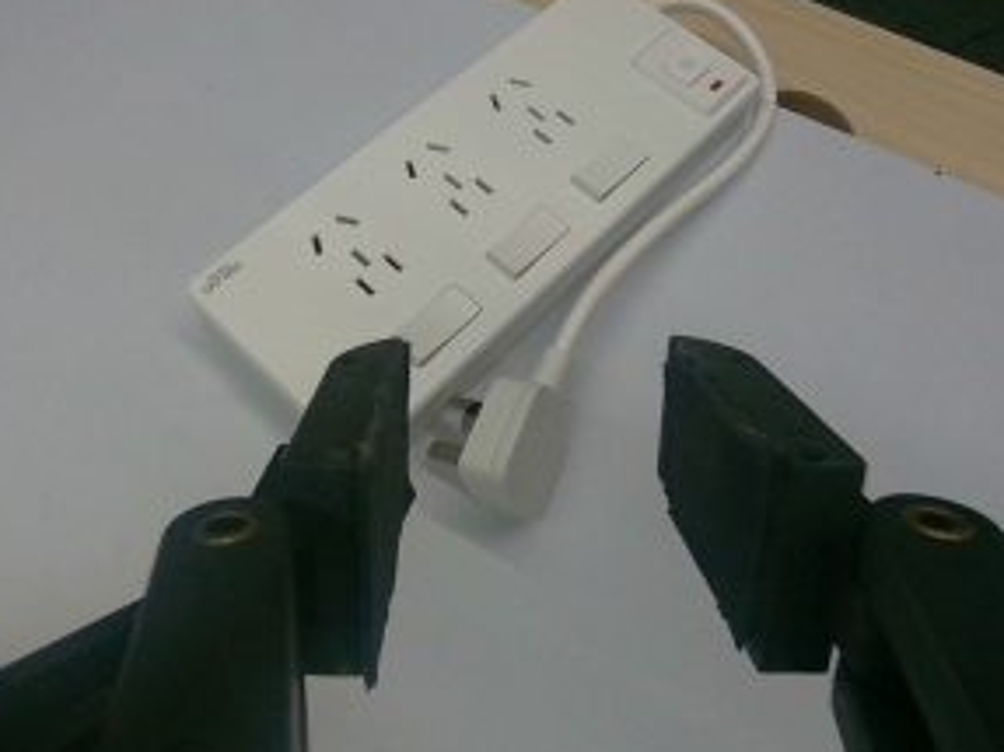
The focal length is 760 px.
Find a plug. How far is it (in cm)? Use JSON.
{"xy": [512, 452], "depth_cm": 21.6}
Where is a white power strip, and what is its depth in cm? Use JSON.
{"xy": [428, 250], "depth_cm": 25.5}
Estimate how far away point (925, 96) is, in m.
0.34
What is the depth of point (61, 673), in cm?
6.1
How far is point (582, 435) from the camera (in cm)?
25.6
